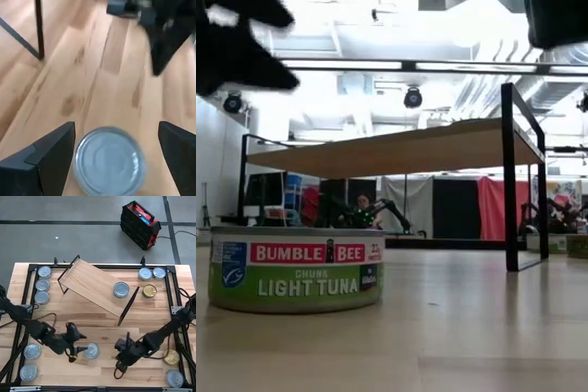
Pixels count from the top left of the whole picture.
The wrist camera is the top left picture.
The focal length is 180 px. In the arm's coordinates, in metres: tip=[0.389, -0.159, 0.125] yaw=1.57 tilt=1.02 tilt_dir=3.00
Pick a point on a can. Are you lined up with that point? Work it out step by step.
Can: pixel (110, 160)
Where the gripper would land if it went straight down: (91, 175)
Error right in the image ≈ 0.022 m
Error up in the image ≈ 0.018 m
Image right, in the arm's axes = (cos(yaw), sin(yaw)) = (cos(1.57), sin(1.57)) = (0.001, 1.000)
Image up, in the arm's axes = (-sin(yaw), cos(yaw)) = (-1.000, 0.001)
Move = error right * image right + error up * image up = 0.022 * (0.001, 1.000) + 0.018 * (-1.000, 0.001) = (-0.018, 0.022) m
Goal = tip + move = (0.389, -0.159) + (-0.018, 0.022) = (0.371, -0.137) m
Distance to move = sqrt((-0.018)^2 + 0.022^2) = 0.028 m
Lined up (within 0.02 m)? 0.028 >= 0.02, so no
